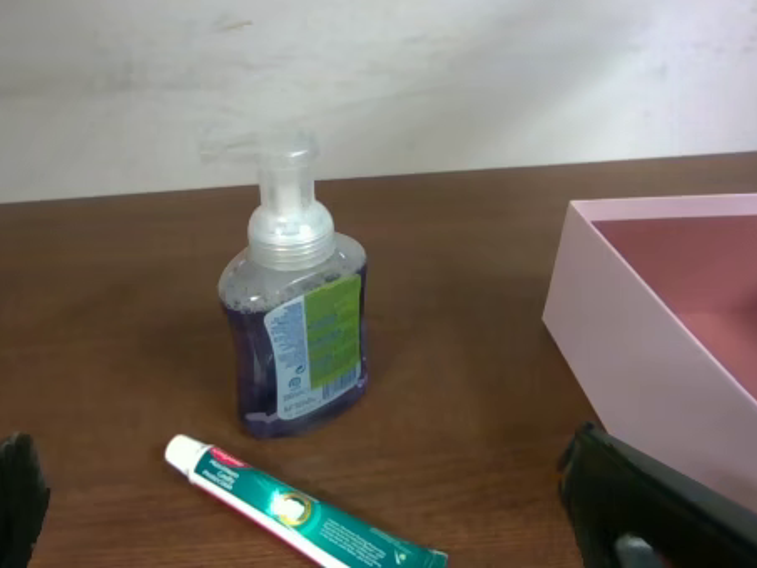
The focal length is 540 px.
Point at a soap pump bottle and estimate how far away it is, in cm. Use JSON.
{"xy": [294, 278], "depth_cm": 25.6}
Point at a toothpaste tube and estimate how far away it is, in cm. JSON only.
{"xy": [328, 535], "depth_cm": 24.0}
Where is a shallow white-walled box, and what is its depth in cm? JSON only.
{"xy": [696, 301], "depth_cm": 37.1}
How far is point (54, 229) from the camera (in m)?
0.544
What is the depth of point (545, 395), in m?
0.325
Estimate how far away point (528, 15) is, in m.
0.539
